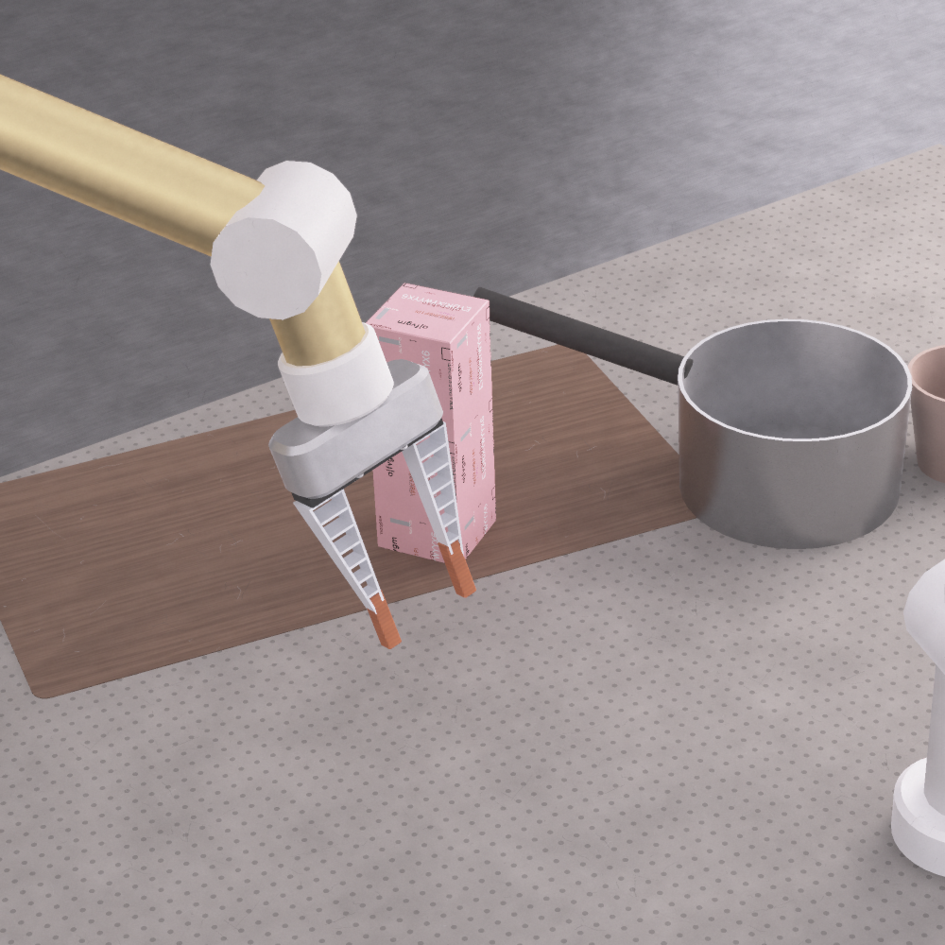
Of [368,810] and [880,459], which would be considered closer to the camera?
[368,810]

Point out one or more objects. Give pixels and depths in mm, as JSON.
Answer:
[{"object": "pot", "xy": [768, 400], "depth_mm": 1875}]

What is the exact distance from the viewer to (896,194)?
2.21 metres

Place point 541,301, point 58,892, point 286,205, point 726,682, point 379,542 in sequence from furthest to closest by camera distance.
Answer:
1. point 541,301
2. point 379,542
3. point 726,682
4. point 58,892
5. point 286,205

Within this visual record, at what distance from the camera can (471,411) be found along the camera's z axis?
170.6 centimetres

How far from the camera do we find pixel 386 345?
1670 millimetres

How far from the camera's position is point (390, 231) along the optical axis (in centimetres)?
348.3

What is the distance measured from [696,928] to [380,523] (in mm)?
444

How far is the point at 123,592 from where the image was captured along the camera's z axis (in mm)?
1737

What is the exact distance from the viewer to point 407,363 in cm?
146.5

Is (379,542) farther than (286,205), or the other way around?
(379,542)

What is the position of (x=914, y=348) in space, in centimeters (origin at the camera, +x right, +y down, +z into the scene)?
(36.2, -10.2, 198.4)

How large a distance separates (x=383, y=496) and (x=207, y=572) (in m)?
0.14

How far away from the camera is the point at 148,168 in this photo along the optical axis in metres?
1.37

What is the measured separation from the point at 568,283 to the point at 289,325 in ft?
2.38

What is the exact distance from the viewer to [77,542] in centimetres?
179.1

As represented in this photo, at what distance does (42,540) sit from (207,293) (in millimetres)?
1582

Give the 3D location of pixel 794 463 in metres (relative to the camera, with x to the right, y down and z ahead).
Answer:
(0.227, -0.006, 1.712)
